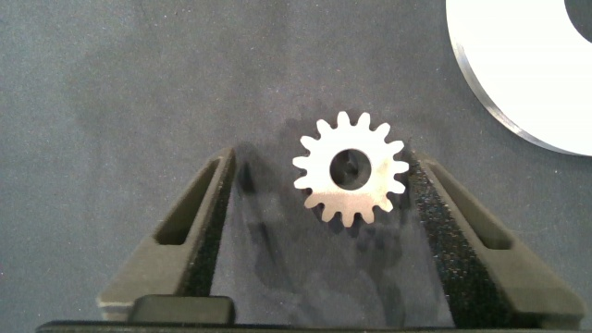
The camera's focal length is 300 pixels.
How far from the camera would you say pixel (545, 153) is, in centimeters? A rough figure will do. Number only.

14

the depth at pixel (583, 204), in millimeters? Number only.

140

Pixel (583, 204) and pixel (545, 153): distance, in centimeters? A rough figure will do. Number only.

3

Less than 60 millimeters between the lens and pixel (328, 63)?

No

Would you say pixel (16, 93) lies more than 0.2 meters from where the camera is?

No

